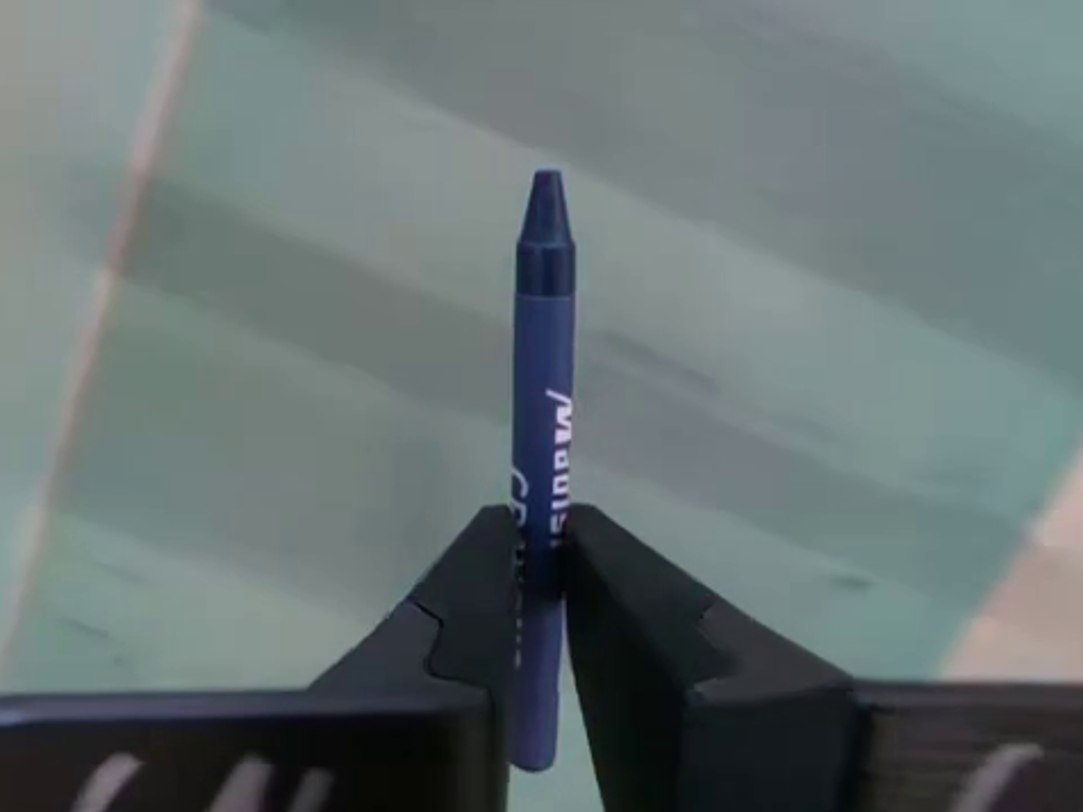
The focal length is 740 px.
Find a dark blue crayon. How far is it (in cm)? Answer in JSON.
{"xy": [535, 390], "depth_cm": 9.3}
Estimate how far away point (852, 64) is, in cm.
11.5
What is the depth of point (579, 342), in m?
0.125
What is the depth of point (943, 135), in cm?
11.8
